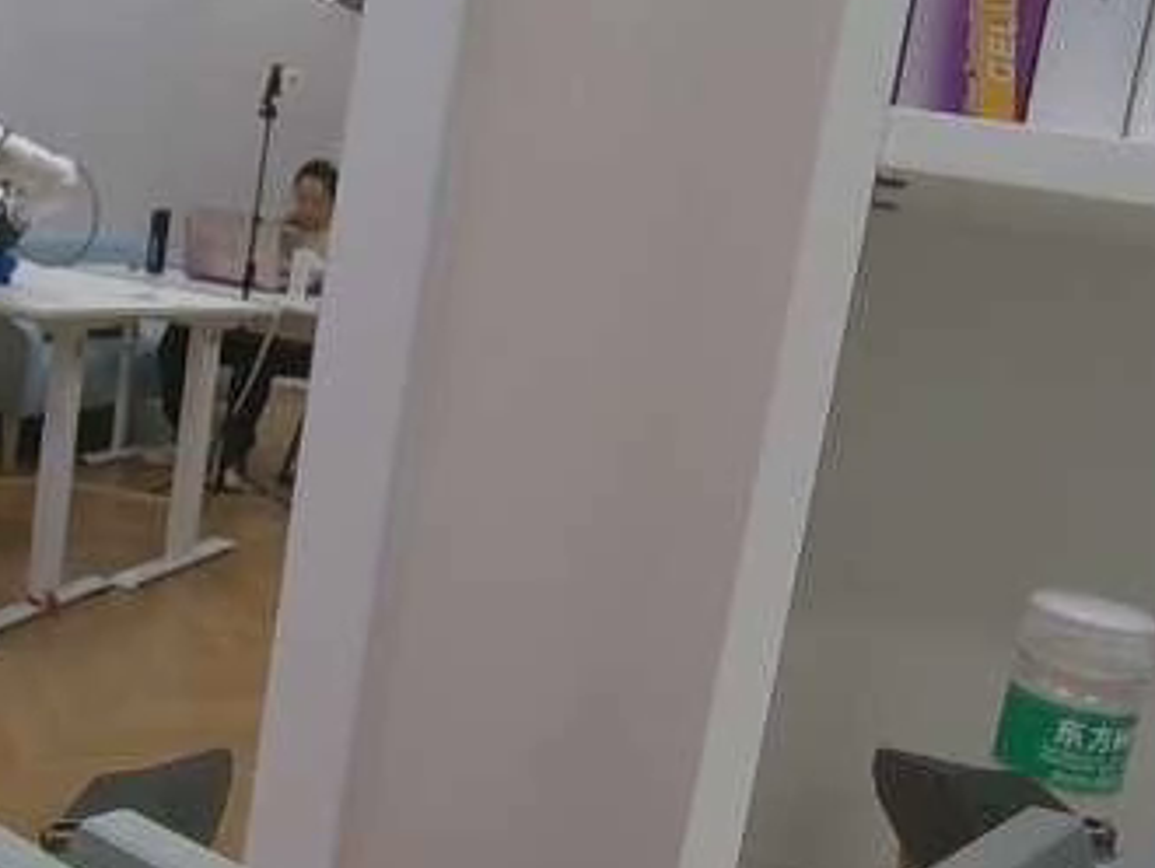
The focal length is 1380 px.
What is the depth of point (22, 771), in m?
2.360
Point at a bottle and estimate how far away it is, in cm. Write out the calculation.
Location: (1083, 670)
Endpoints: (1013, 679), (1139, 710)
Apparent size = √((1139 − 1013)² + (710 − 679)²) = 130 px
Real size ≈ 3.9 cm
Distance = focal length × real size / apparent size = 1380 × 3.9 / 130 = 41.4 cm
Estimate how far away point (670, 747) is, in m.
0.704
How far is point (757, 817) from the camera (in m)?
0.680
